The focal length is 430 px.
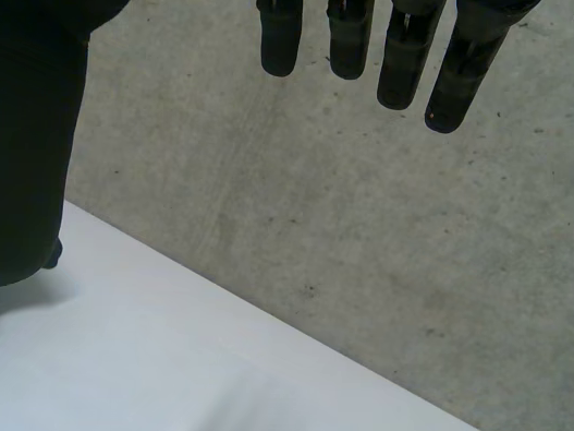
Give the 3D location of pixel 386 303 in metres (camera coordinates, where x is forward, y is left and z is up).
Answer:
(0.696, -0.159, -0.142)

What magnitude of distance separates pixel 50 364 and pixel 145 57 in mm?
540

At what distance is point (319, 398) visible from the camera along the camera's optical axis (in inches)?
22.35

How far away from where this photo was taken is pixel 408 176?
0.665m

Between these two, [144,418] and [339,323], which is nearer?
[144,418]

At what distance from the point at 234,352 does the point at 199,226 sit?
260 mm

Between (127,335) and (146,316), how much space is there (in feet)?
0.181

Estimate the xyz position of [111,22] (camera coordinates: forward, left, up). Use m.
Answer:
(0.751, 0.311, 0.343)

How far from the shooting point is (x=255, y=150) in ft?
2.356

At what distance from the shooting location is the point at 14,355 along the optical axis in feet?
1.320

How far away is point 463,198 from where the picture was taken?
651 millimetres

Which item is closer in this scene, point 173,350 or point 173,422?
point 173,422

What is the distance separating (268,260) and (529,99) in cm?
45.5

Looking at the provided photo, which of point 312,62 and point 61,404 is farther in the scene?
point 312,62

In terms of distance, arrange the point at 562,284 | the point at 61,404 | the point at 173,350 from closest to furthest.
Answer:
the point at 61,404
the point at 173,350
the point at 562,284

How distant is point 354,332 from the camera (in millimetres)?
714

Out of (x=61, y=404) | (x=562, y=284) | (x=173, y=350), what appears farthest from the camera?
(x=562, y=284)

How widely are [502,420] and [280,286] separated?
1.332 ft

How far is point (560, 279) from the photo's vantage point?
63.4 centimetres

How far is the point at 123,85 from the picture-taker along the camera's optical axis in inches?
29.98

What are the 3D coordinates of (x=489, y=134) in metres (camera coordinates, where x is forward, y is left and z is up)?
(0.633, -0.290, 0.116)

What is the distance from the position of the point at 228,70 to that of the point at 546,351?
659mm

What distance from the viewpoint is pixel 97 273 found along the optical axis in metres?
0.618
